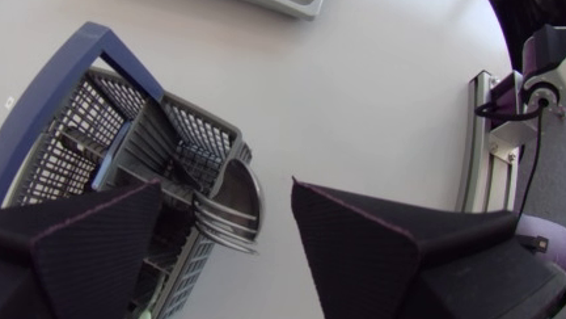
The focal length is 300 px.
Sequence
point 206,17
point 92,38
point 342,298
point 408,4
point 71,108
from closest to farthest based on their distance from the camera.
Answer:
point 342,298
point 92,38
point 71,108
point 206,17
point 408,4

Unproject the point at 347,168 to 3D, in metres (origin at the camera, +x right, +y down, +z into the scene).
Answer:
(0.072, 0.011, 0.323)

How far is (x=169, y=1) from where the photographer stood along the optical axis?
35.1 centimetres

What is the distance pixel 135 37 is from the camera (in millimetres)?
332

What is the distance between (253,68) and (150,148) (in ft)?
0.55

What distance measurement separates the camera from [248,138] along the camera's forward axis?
318 millimetres

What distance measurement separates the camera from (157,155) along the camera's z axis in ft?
0.79

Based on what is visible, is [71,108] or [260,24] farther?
[260,24]

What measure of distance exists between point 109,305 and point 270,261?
234mm

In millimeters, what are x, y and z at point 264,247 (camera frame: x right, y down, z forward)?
(-17, 90, 295)

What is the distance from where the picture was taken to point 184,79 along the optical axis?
12.82 inches

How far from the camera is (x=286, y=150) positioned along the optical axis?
0.32 meters

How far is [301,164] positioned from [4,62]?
1.586ft

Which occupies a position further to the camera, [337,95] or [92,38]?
[337,95]

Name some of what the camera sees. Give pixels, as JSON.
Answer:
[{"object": "basket", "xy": [101, 139]}]

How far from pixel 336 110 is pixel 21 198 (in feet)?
1.09

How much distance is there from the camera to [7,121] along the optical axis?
0.09 metres

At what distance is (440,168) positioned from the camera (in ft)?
1.11
